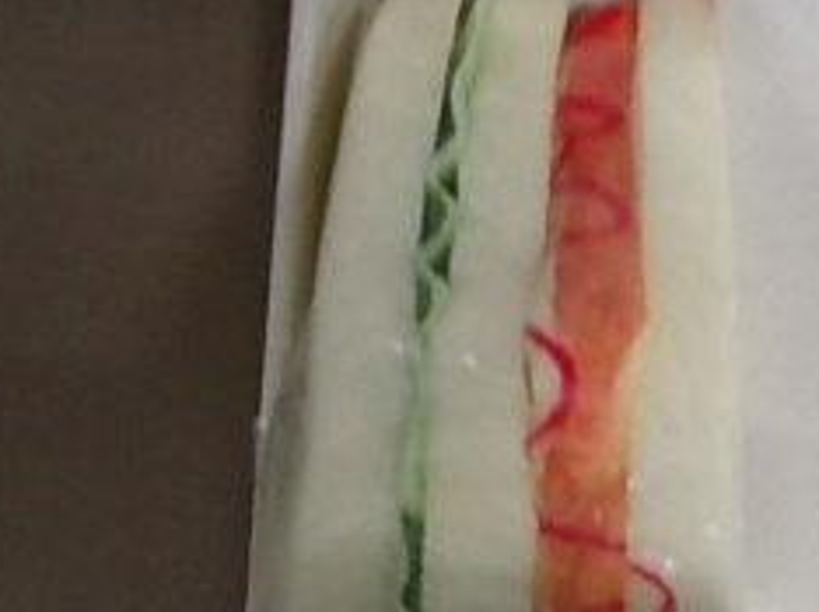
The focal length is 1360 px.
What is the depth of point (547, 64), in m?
0.181
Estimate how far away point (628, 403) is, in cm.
15.3
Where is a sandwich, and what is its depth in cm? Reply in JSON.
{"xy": [495, 508], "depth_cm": 14.5}
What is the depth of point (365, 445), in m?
0.148
